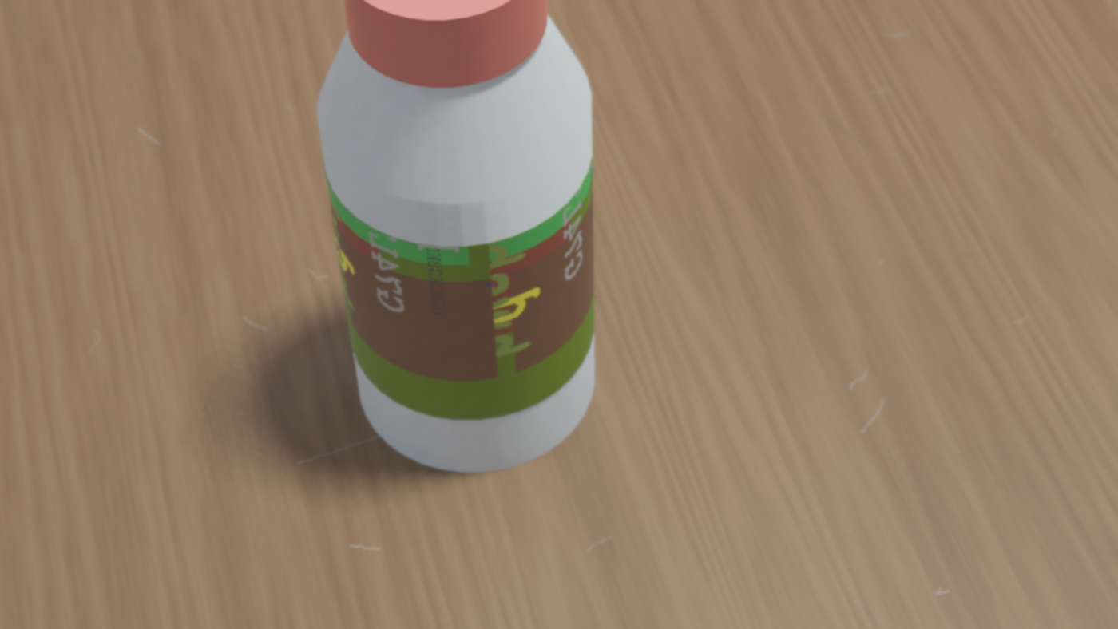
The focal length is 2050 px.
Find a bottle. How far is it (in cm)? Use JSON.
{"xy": [463, 226], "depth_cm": 31.0}
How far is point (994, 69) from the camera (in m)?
0.421
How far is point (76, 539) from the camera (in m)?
0.350
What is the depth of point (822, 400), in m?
0.366
